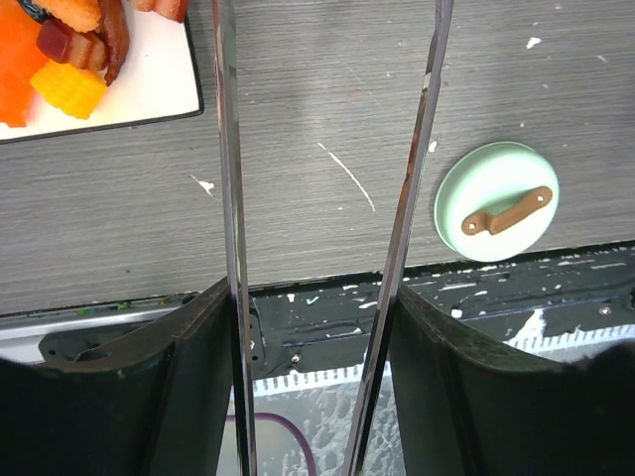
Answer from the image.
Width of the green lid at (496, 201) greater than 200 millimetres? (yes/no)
No
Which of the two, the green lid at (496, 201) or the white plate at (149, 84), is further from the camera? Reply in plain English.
It would be the green lid.
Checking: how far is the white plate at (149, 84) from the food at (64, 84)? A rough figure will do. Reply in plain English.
The distance is about 49 millimetres.
